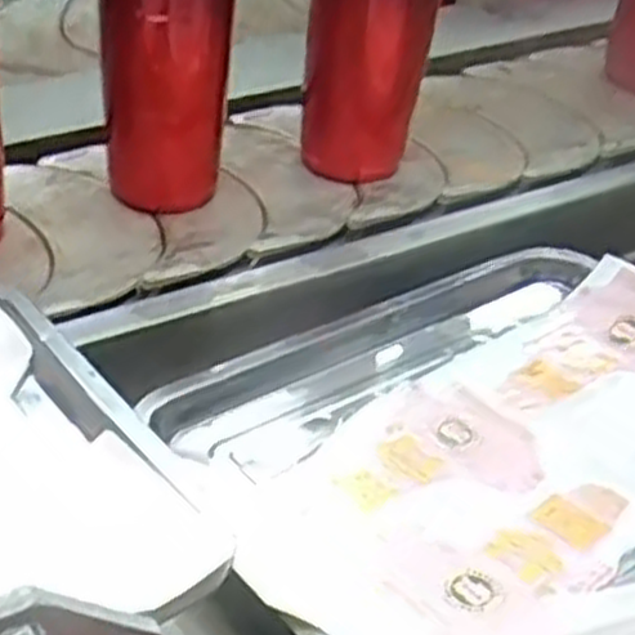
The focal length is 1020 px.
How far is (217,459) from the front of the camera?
1.726ft

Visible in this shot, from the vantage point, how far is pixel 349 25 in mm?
705

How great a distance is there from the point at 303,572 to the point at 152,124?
34.0 cm

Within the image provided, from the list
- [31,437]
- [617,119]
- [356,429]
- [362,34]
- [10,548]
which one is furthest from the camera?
[617,119]

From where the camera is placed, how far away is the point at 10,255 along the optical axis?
2.090ft

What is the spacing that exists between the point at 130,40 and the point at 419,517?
34.2cm

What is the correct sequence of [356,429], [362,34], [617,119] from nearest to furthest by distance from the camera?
[356,429]
[362,34]
[617,119]

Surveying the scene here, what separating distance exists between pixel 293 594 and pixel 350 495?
86mm

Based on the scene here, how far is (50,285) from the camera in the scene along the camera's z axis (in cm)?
62.1

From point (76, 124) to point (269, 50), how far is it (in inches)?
13.31

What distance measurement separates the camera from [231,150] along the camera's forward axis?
772 millimetres

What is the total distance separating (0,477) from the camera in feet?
1.49

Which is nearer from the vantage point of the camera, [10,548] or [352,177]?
[10,548]

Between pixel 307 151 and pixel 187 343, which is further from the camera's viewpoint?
pixel 307 151

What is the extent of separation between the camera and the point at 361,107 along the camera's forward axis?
2.437 feet

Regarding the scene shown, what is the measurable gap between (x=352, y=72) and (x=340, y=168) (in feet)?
0.24

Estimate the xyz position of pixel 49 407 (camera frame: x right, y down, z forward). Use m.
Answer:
(-0.130, 0.044, 0.486)

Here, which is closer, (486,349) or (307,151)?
(486,349)

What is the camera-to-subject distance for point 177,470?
1.484ft

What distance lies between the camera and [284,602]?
417 millimetres

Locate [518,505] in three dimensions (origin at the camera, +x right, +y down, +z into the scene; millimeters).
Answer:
(100, 94, 510)

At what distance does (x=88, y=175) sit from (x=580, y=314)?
35.2 cm

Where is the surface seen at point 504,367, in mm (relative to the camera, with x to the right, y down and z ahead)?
(108, 29, 599)
